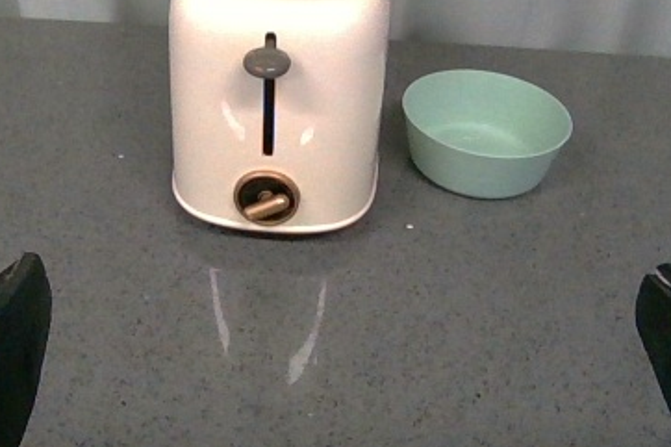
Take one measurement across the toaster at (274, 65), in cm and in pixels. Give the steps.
Actual span: about 12.0 cm
Edge pixels: (171, 65), (384, 65)
Apparent span = 384 - 171 = 213 px
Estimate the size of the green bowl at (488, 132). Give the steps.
Actual span: about 11.1 cm
Edge pixels: (408, 134), (569, 134)
Apparent span = 569 - 408 = 161 px
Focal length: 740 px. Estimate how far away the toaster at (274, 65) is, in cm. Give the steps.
Distance from the camera = focal length * actual span / apparent span = 740 * 12.0 / 213 = 41.7 cm
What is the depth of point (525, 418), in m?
0.366
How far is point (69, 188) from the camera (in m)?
0.518
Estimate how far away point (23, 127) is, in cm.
58.8
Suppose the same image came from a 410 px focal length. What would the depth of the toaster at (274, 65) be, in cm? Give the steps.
Distance from the camera = focal length * actual span / apparent span = 410 * 12.0 / 213 = 23.1 cm
